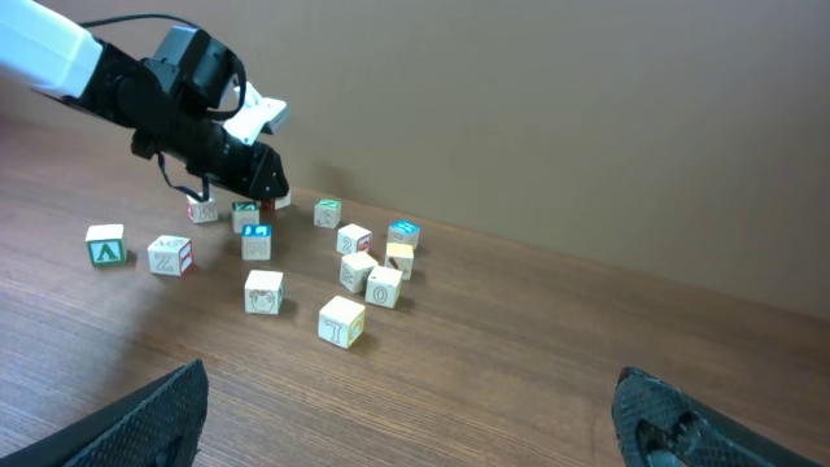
From the camera's view, the cream oval-marked cube at (339, 326) is not on which side of the small wooden cube at (105, 235): left or right?
1: left
2: right
1: left
If the image were flipped horizontally, which would be further left, the cream oval-marked cube at (339, 326) or the small wooden cube at (105, 235)?
1: the cream oval-marked cube
2: the small wooden cube
1: the cream oval-marked cube
